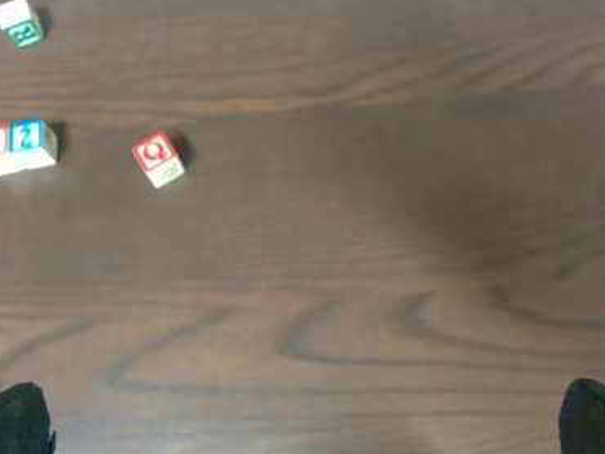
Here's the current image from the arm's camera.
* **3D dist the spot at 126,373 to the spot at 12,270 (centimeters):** 13.8
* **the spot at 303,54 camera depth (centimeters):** 51.1
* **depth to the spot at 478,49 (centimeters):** 50.5
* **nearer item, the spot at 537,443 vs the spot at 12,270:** spot at 537,443
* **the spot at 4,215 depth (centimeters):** 46.2
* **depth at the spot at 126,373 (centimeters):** 40.8
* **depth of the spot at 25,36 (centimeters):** 52.1
